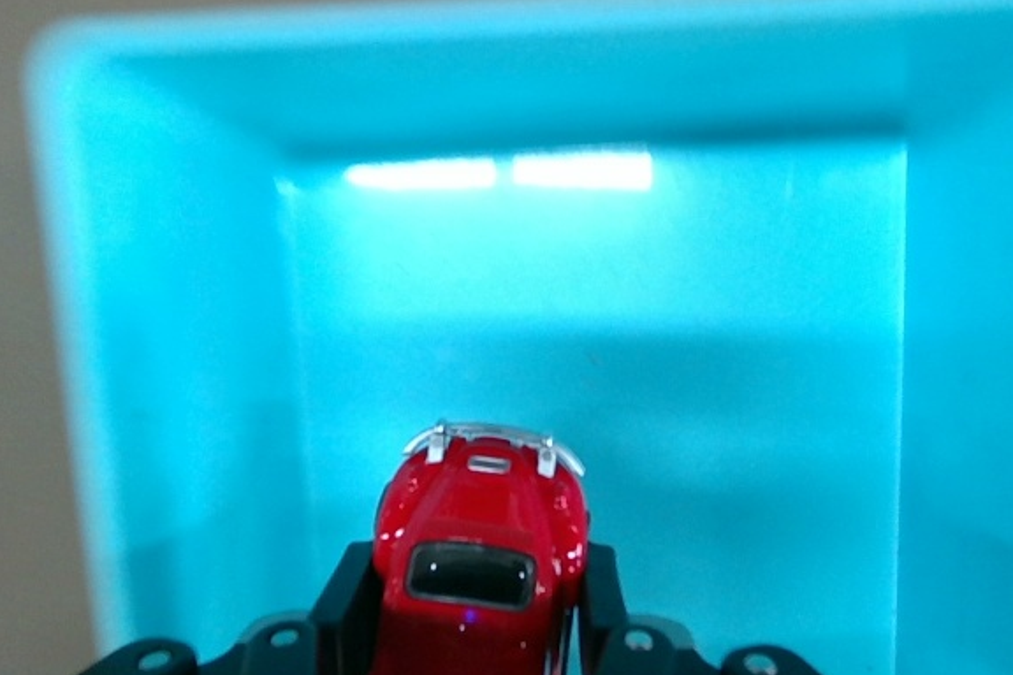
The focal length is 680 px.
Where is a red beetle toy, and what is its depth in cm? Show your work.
Location: (475, 587)
Edges: (384, 588), (577, 596)
Span in pixels = sqrt((577 - 384)**2 + (596 - 588)**2) = 193 px
Physical span ~ 3.9 cm
Depth = focal length * physical span / span in pixels = 680 * 3.9 / 193 = 13.7 cm
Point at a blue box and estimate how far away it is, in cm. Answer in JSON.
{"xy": [173, 370], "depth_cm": 18.0}
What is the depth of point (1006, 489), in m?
0.193
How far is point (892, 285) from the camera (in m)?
0.237
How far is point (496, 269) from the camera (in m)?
0.242
